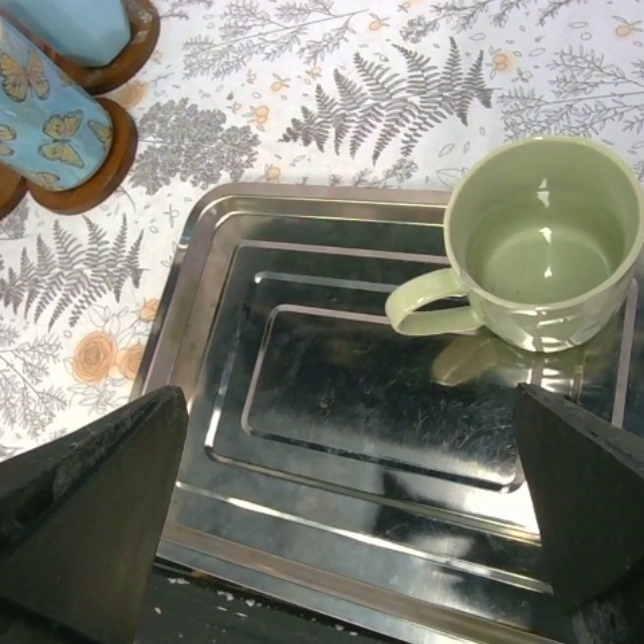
**Say left or right: where is the gripper relative to the pale green cup in the picture?**
Left.

**Will moving the gripper forward by 2.8 cm undershoot the rectangular steel tray located at (352, 502) at the fingertips? True or false?**
True.

**Relative to the rectangular steel tray located at (352, 502), tell me if the pale green cup is right or left in the image.**
Right.

**From what you can see on screen, is the pale green cup up or down from the rectangular steel tray located at (352, 502)?**
Up.

